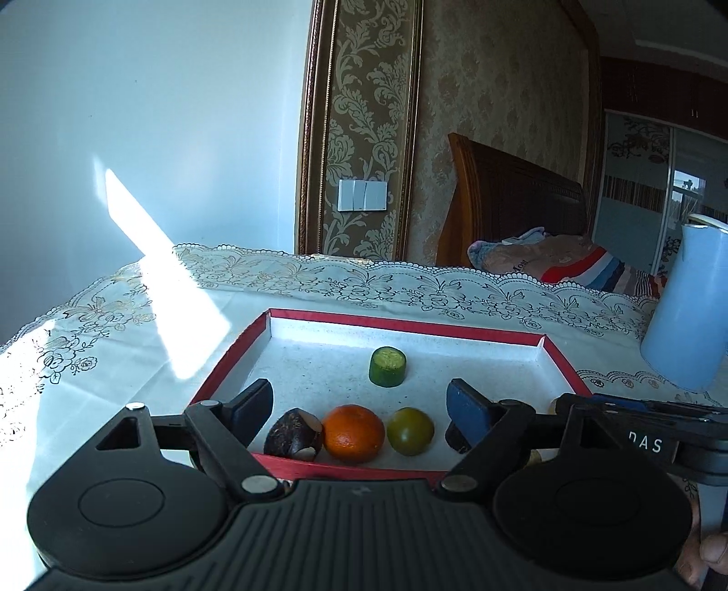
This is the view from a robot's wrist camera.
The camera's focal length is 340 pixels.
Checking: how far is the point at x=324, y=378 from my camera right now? It's about 0.308 m away.
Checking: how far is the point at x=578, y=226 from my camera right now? It's about 2.104 m away.
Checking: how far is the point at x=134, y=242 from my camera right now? It's about 0.690 m away.
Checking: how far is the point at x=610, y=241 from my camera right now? It's about 2.762 m away.
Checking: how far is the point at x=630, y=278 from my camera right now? It's about 1.619 m away.
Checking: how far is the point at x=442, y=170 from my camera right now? It's about 1.191 m away.
